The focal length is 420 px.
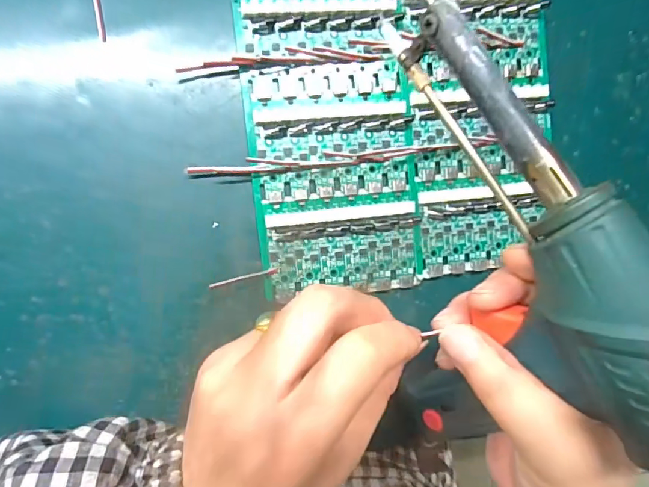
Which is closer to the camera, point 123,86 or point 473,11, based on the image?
point 123,86

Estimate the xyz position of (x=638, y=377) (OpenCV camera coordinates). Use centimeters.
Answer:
(9.5, 4.1, 12.9)

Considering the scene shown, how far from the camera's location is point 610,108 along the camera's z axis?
31.6cm

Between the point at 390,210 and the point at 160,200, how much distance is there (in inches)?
5.63

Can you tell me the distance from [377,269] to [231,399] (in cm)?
15.5

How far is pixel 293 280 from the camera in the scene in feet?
0.882

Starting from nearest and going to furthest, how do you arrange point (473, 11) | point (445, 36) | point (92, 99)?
point (445, 36) → point (92, 99) → point (473, 11)

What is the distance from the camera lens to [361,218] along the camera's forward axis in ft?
0.889

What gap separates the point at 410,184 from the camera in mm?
283

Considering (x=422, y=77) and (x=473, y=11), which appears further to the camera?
(x=473, y=11)

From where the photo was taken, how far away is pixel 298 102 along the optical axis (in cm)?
26.9

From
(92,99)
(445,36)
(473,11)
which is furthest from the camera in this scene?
(473,11)

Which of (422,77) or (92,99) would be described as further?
(92,99)

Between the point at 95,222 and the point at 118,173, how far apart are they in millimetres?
32

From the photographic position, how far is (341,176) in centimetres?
27.4

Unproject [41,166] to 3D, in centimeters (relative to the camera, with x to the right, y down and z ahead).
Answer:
(-16.3, -4.4, 24.3)

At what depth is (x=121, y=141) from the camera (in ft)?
0.818

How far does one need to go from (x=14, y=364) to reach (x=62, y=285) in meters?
0.052

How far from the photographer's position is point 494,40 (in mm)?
291

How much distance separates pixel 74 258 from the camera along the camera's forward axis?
24.6 centimetres

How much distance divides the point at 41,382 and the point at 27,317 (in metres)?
0.039

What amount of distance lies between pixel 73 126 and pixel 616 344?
278 mm

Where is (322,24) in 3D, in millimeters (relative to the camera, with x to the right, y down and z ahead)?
(-1, -134, 270)
